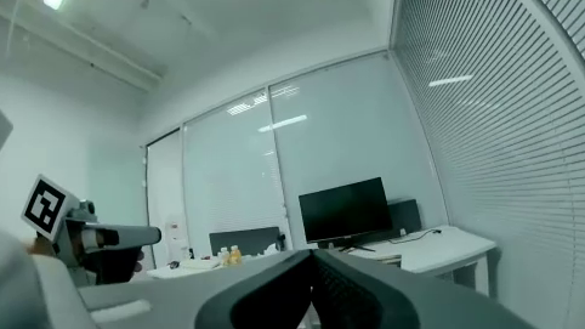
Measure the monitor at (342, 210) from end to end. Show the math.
Real span: about 58.6 cm
Edge pixels: (302, 219), (386, 202)
Span in pixels = sqrt((386 - 302)^2 + (219 - 202)^2) = 86 px
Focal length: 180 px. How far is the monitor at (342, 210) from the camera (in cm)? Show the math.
Depth = focal length * real span / span in pixels = 180 * 58.6 / 86 = 122.7 cm
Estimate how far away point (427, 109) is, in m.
1.145
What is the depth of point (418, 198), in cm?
123.9
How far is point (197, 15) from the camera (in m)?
1.635
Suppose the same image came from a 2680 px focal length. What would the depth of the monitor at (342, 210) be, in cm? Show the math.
Depth = focal length * real span / span in pixels = 2680 * 58.6 / 86 = 1826.1 cm
